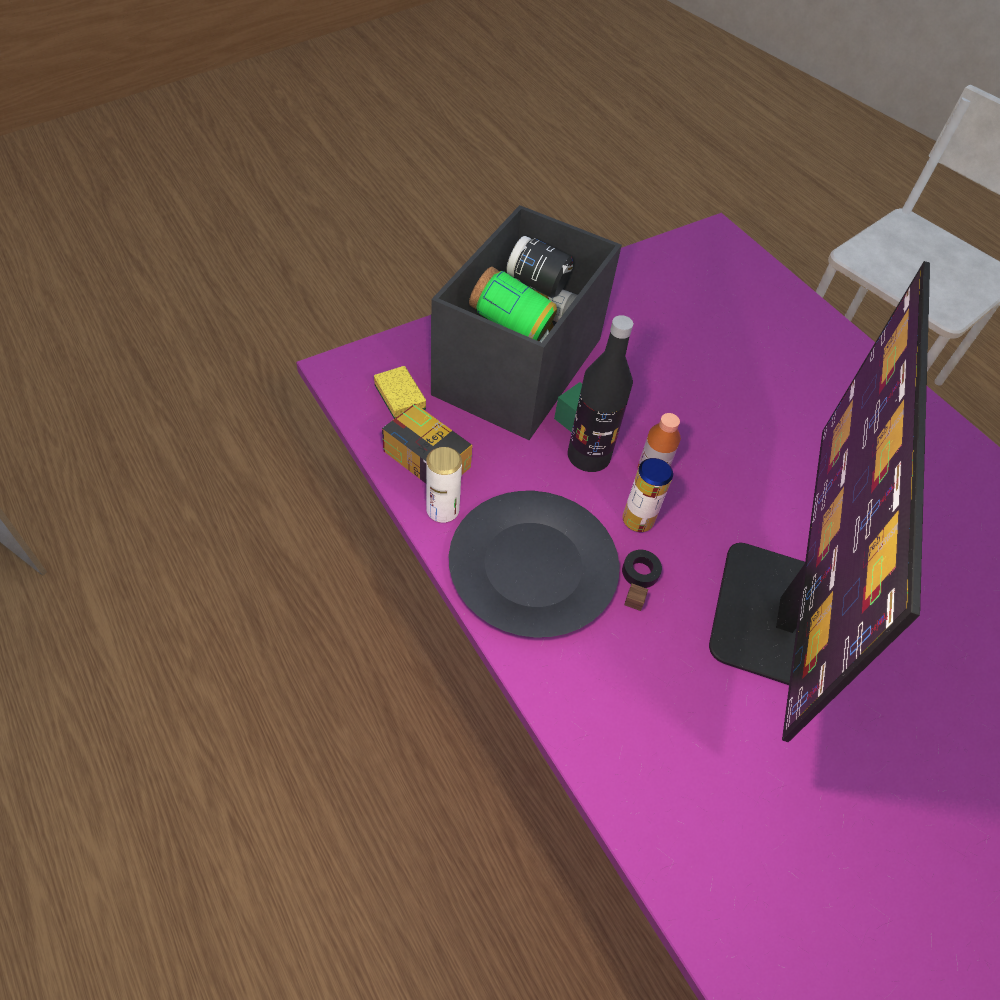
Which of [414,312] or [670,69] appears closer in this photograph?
[414,312]

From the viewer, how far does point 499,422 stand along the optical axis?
142.8 cm

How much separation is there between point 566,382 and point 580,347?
0.221 feet

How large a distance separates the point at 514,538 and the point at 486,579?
8.9cm

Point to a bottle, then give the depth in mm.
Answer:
(602,402), 1253 mm

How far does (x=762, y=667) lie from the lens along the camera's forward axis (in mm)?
1189

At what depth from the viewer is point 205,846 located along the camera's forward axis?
1.776 meters

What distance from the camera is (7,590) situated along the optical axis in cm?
209.7

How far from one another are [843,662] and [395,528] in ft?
5.190

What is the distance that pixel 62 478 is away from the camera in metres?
2.311

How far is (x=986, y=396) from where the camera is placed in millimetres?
2777

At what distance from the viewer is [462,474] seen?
1368 millimetres

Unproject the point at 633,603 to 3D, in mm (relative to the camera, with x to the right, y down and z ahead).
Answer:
(201, 156, 1230)

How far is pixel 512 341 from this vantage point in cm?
126.9

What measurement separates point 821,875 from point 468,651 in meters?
1.165

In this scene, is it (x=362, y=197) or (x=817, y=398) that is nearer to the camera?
(x=817, y=398)

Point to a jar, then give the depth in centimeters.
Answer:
(512, 304), 129.6 centimeters

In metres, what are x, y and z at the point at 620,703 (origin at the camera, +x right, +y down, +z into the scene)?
(0.170, 0.287, 1.152)

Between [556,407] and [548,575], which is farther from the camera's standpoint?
[556,407]
